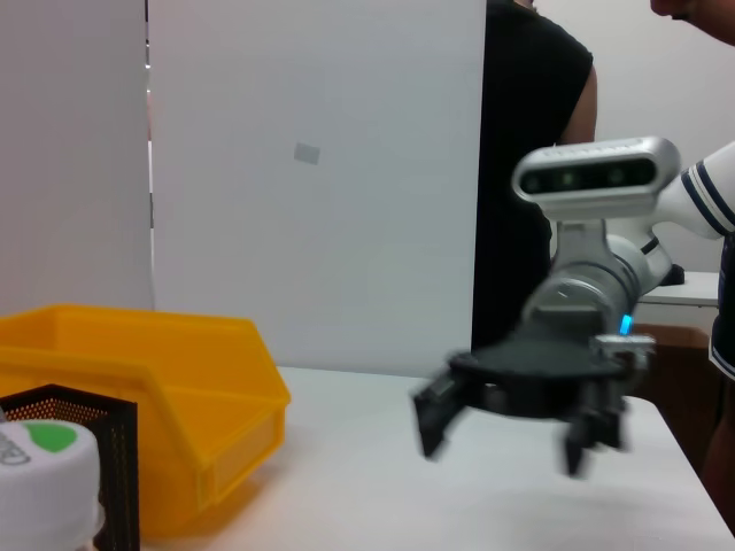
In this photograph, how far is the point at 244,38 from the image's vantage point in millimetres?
827

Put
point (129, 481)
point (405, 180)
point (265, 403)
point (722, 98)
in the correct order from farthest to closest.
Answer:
1. point (722, 98)
2. point (405, 180)
3. point (265, 403)
4. point (129, 481)

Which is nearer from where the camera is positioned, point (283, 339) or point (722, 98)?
point (283, 339)

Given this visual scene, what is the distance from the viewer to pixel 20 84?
0.636m

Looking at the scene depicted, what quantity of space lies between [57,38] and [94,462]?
649 mm

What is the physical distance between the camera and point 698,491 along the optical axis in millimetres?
538

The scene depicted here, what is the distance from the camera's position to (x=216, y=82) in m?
0.842

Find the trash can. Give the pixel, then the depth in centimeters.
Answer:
(171, 402), 42.1 centimeters

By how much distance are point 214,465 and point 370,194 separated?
465 mm

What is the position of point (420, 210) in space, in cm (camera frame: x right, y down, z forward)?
(7.2, -8.0, 82.3)

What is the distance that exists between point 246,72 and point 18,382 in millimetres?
498

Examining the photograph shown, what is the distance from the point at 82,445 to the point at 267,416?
376 mm

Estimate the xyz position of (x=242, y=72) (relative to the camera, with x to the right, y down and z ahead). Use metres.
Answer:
(-0.139, -0.245, 0.834)

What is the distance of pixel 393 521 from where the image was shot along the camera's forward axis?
483 mm

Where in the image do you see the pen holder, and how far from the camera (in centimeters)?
(120, 471), 37.1 centimeters

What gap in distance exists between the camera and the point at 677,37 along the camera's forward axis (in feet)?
8.006

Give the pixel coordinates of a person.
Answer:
(516, 115)

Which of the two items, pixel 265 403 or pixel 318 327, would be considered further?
pixel 318 327

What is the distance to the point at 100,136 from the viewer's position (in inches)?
30.01

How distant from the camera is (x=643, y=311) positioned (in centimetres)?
266.1
